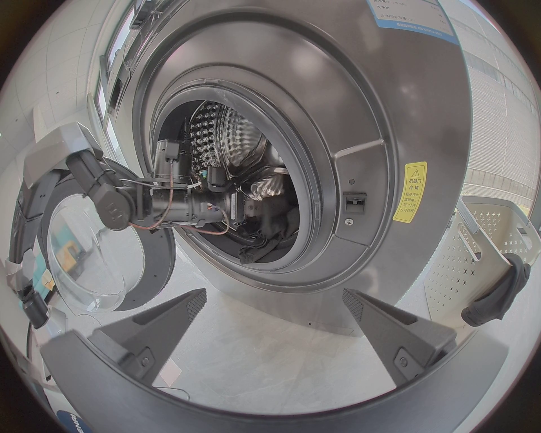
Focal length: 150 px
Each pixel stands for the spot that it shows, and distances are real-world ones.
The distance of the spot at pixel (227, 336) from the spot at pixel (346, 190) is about 59.9 cm.
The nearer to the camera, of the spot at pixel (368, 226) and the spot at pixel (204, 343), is the spot at pixel (368, 226).
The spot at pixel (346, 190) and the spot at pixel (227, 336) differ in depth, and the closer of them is the spot at pixel (346, 190).
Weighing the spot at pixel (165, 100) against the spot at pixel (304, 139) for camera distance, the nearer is the spot at pixel (304, 139).
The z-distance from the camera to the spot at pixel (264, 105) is 10.7 cm.
